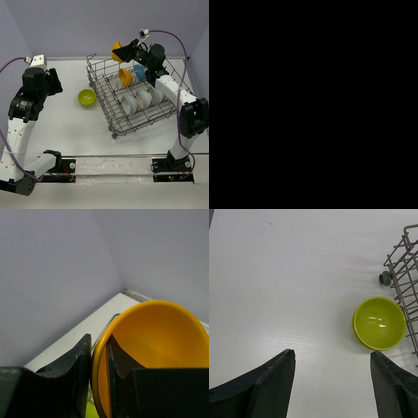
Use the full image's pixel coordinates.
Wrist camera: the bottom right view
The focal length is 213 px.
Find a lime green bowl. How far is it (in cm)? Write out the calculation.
Position in the image: (379, 322)
Endpoints: (371, 297), (386, 349)
Span in pixels = √((386 - 371)² + (349 - 297)²) = 54 px
Real span ≈ 11.1 cm
Distance from the camera = focal length × real span / span in pixels = 213 × 11.1 / 54 = 43.8 cm
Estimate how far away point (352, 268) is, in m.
0.51
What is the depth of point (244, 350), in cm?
44.1
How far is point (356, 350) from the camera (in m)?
0.48
